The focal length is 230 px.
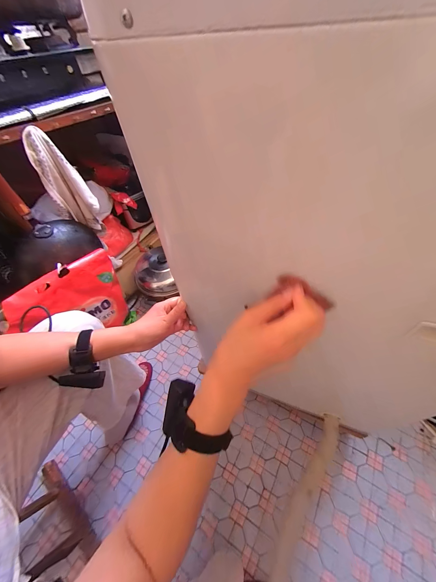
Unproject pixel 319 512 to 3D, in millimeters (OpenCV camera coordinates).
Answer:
(276, 594, 637)

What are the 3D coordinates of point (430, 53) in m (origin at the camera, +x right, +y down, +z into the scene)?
(0.260, -0.292, 0.253)

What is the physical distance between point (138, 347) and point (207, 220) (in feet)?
0.985

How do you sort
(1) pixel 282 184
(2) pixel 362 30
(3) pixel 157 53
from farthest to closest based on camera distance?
(1) pixel 282 184
(2) pixel 362 30
(3) pixel 157 53

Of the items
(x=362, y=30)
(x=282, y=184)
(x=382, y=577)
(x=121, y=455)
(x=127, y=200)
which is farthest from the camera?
(x=127, y=200)

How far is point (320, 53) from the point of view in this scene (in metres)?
0.247

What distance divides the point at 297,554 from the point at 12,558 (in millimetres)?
618

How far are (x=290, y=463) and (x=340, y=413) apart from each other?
0.875 ft

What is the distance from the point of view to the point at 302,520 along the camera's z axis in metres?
0.635

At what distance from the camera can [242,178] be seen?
1.378 feet

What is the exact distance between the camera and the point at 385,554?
22.73 inches

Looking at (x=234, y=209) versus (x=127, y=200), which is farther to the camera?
(x=127, y=200)

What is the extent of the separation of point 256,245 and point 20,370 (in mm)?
502

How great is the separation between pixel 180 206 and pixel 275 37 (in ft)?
0.961

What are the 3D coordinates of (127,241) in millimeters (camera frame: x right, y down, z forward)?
(-412, -232, 1040)

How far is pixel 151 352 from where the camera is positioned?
96.6 cm

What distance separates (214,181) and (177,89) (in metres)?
0.177

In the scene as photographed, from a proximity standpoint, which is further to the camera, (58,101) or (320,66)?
(58,101)

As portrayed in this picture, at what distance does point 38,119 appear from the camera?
1.979 feet

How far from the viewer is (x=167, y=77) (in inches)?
9.00

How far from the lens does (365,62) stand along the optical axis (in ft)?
0.875

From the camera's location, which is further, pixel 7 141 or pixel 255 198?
pixel 7 141

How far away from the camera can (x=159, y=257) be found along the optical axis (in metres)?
0.974
